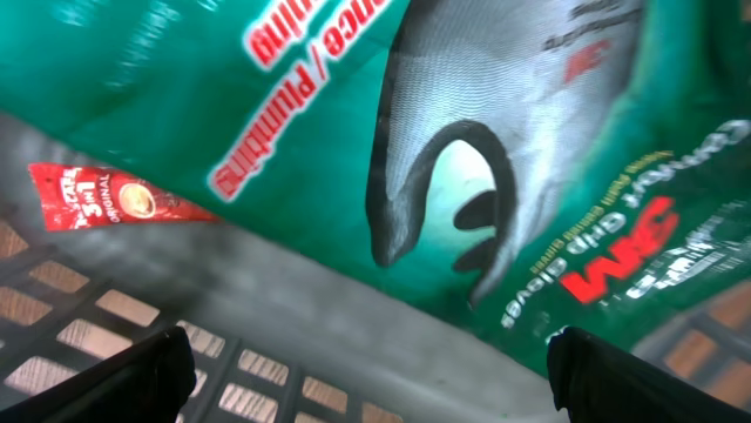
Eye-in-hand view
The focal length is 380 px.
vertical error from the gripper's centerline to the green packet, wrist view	4 cm up
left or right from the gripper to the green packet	Right
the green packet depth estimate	10 cm
